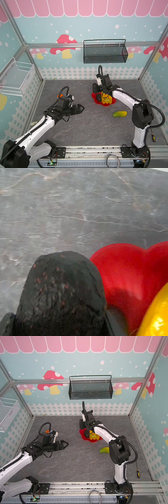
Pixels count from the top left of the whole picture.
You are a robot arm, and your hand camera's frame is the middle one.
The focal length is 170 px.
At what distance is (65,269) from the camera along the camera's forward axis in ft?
0.27

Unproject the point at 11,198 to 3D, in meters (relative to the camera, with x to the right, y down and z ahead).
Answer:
(-0.148, -0.101, 0.316)

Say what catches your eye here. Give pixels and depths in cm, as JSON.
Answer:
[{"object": "red flower-shaped bowl", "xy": [147, 260], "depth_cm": 23.6}]

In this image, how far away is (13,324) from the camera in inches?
3.51

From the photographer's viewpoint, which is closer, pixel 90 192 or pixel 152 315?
pixel 152 315

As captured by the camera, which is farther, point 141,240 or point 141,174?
point 141,174

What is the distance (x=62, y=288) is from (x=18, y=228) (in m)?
0.26

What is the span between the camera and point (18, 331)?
8.1 cm

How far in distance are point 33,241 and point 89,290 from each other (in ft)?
0.76

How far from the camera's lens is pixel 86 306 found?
81 millimetres

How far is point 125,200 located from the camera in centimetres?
30.3

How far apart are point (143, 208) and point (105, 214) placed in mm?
63

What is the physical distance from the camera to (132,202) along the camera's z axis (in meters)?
0.30

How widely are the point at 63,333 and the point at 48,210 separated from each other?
25.8cm

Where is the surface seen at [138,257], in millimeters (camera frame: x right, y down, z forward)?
(67, 4, 233)

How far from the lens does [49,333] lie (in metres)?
0.08

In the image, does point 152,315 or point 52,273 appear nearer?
point 52,273

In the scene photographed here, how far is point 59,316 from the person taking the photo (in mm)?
76
